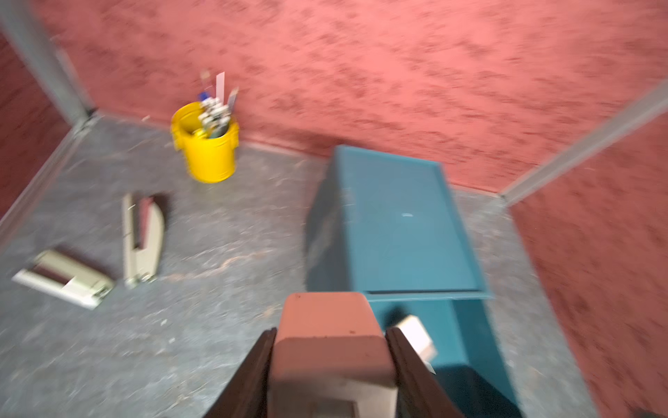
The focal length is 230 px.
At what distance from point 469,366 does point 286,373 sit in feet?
1.134

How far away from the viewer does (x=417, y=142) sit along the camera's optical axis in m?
0.625

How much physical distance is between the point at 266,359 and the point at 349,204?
0.736 feet

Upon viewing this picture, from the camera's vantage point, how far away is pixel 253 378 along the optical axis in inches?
2.68

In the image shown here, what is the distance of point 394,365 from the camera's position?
75mm

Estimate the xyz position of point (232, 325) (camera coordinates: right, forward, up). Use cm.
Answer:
(-16.3, 38.4, -18.3)

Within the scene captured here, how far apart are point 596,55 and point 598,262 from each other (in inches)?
17.85

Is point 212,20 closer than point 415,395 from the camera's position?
No

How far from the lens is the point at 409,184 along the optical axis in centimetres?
34.4

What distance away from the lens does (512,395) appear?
0.844 feet

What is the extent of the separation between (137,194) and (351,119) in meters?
0.463

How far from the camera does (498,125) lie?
583 mm

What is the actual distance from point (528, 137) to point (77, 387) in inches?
38.85

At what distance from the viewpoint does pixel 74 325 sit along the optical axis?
32.8cm

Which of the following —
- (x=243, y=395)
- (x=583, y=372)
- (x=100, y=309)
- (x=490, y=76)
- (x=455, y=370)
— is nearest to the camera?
(x=243, y=395)

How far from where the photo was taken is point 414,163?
0.371 m

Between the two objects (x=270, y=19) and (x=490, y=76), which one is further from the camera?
(x=490, y=76)

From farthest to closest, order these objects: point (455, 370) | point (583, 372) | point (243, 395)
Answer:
point (583, 372), point (455, 370), point (243, 395)

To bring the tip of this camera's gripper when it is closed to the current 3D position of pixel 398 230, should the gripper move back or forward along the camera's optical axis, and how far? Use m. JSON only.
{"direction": "forward", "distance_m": 0.202}

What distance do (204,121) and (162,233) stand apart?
20.2 cm

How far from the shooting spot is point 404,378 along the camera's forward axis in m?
0.070

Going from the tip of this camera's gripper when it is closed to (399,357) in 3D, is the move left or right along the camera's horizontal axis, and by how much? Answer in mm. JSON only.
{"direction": "right", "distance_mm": 22}

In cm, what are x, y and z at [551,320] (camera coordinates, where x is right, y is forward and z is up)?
(55.6, 58.9, -26.9)

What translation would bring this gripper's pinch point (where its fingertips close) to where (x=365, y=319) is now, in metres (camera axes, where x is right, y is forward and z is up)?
(0.012, -0.010, 0.012)

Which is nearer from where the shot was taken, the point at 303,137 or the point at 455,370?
the point at 455,370

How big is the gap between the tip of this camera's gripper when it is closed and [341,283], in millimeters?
180

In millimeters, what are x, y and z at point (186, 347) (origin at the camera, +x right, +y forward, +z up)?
(-219, 353, -198)
